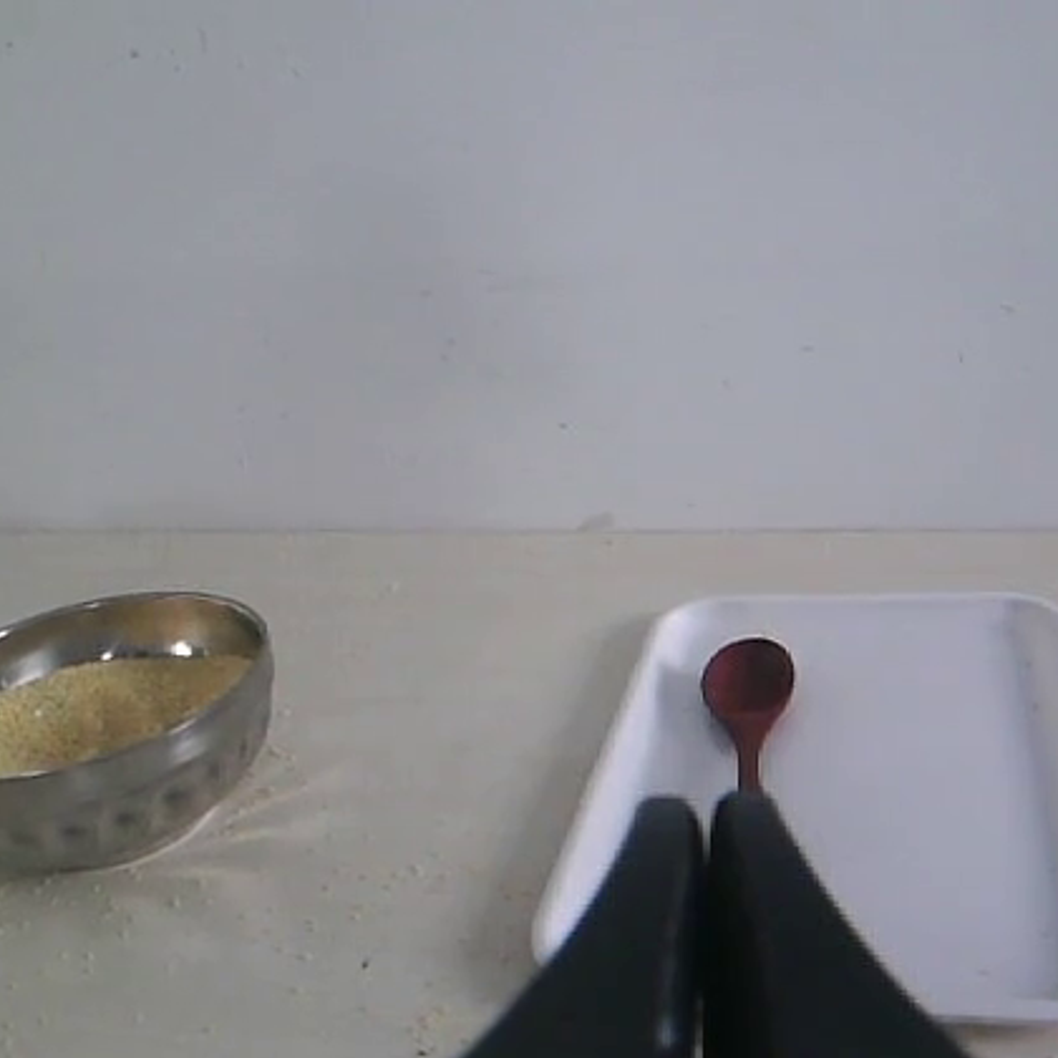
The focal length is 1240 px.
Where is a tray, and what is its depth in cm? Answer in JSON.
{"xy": [973, 809], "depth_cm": 46.7}
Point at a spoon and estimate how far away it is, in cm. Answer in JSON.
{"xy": [746, 683], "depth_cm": 53.7}
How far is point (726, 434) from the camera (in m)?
0.682
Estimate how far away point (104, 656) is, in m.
0.538
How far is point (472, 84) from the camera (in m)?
0.609
